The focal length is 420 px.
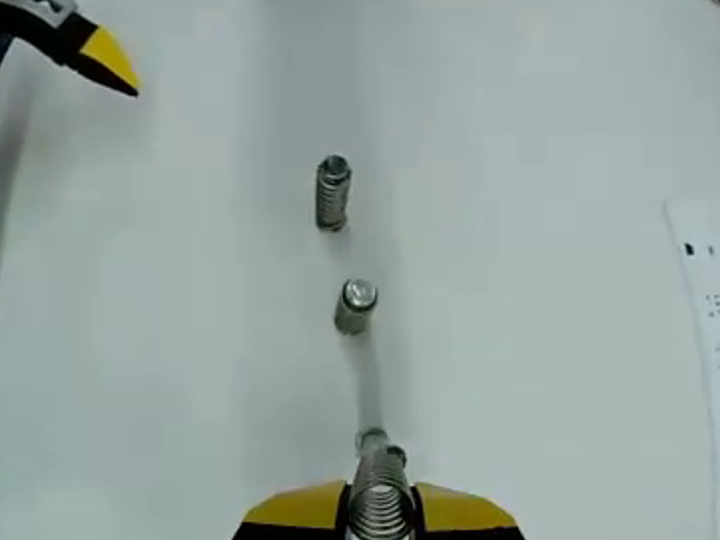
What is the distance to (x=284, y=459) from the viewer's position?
0.632 ft

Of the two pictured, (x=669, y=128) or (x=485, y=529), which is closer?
(x=485, y=529)

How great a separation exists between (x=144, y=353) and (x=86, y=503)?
95 millimetres

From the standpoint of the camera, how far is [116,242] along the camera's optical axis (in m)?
0.219

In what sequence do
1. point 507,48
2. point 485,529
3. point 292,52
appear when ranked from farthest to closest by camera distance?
point 507,48 > point 292,52 > point 485,529

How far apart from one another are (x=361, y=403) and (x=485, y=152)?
0.573 ft

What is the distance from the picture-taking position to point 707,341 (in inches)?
9.38

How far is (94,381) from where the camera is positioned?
19.3cm

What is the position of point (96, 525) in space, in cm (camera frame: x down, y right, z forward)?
(13.6, -14.7, 16.8)

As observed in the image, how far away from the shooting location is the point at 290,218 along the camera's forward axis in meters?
0.233

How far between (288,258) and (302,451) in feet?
0.332

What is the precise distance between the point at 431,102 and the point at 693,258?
0.775 ft

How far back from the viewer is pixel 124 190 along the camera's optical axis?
22.9 centimetres

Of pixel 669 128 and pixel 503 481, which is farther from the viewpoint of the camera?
pixel 669 128

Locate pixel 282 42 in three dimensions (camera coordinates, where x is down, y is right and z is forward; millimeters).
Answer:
(-168, -58, 276)

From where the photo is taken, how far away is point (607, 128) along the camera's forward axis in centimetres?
28.5

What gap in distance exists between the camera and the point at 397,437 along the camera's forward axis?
7.92 inches

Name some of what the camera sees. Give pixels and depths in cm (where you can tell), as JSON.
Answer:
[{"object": "pin", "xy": [371, 445]}, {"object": "spring", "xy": [381, 505], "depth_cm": 10.7}]
